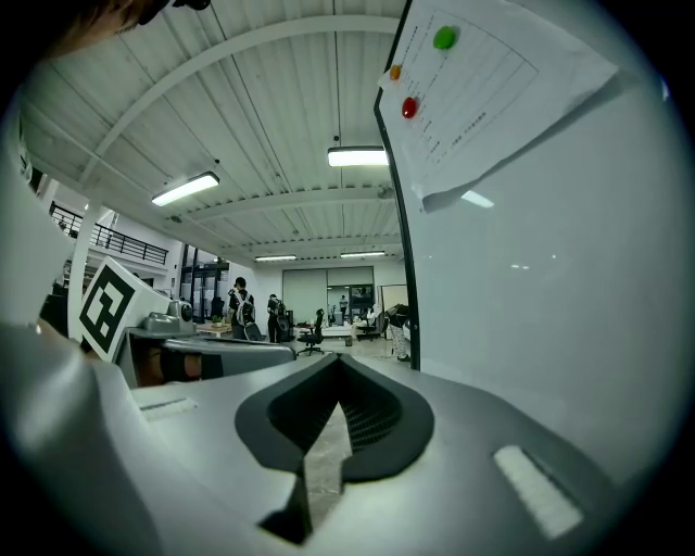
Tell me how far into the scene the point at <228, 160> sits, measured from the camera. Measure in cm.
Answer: 145.8
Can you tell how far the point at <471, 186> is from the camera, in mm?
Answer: 104
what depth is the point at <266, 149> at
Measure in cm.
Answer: 145.0
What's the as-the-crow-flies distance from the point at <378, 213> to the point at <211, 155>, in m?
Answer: 2.748
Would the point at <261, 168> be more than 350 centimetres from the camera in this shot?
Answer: No
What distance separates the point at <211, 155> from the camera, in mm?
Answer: 1317
